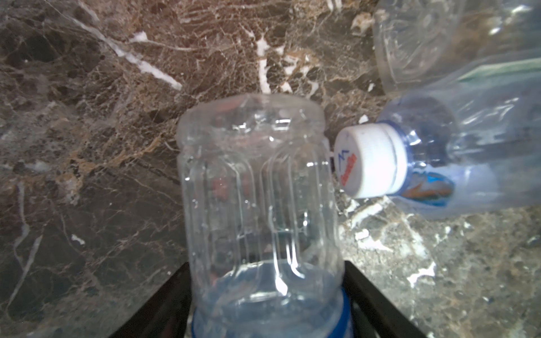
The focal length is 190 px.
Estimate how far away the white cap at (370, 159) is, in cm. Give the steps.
Physical size ≈ 2.9 cm
Endpoints: (366, 124), (375, 196)
Apparent size = √((375 - 366)² + (196 - 124)²) = 73 px
Depth = focal length × physical size / apparent size = 190 × 2.9 / 73 = 7.5 cm
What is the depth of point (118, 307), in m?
0.114
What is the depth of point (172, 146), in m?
0.119
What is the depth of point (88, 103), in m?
0.121
